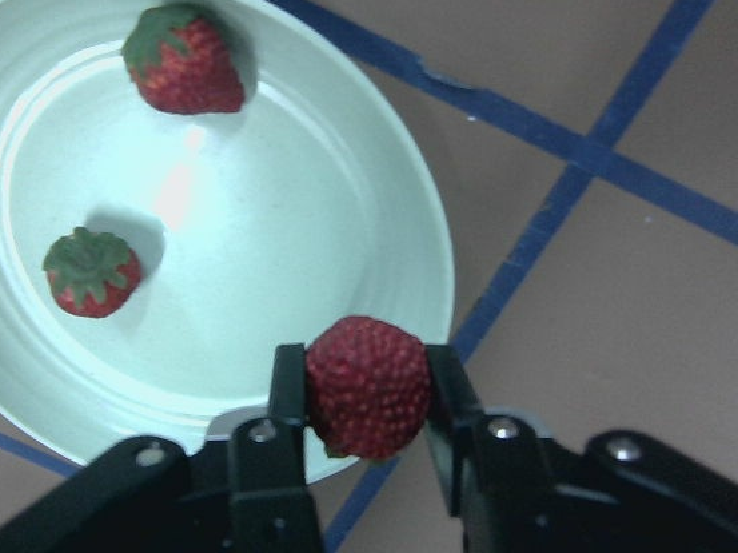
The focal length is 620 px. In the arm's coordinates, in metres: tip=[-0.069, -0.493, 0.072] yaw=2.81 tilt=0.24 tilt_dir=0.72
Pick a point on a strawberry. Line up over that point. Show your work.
Strawberry: pixel (175, 55)
Where the gripper would land: (380, 269)
Error right in the image ≈ -0.059 m
Error up in the image ≈ 0.075 m
Image right, in the arm's axes = (cos(yaw), sin(yaw)) = (cos(2.81), sin(2.81)) = (-0.946, 0.326)
Image up, in the arm's axes = (-sin(yaw), cos(yaw)) = (-0.326, -0.946)
Move = error right * image right + error up * image up = -0.059 * (-0.946, 0.326) + 0.075 * (-0.326, -0.946) = (0.031, -0.090) m
New position = tip + move = (-0.069, -0.493) + (0.031, -0.090) = (-0.038, -0.583) m
Distance to move = sqrt(0.031^2 + (-0.090)^2) = 0.095 m
Lined up before the move (within 0.02 m)? 0.095 >= 0.02, so no
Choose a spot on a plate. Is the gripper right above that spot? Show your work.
Plate: pixel (279, 218)
Where the gripper would land: (380, 269)
Error right in the image ≈ -0.036 m
Error up in the image ≈ 0.015 m
Image right, in the arm's axes = (cos(yaw), sin(yaw)) = (cos(2.81), sin(2.81)) = (-0.946, 0.326)
Image up, in the arm's axes = (-sin(yaw), cos(yaw)) = (-0.326, -0.946)
Move = error right * image right + error up * image up = -0.036 * (-0.946, 0.326) + 0.015 * (-0.326, -0.946) = (0.029, -0.026) m
New position = tip + move = (-0.069, -0.493) + (0.029, -0.026) = (-0.040, -0.519) m
Distance to move = sqrt(0.029^2 + (-0.026)^2) = 0.039 m
Lined up (within 0.02 m)? 0.039 >= 0.02, so no
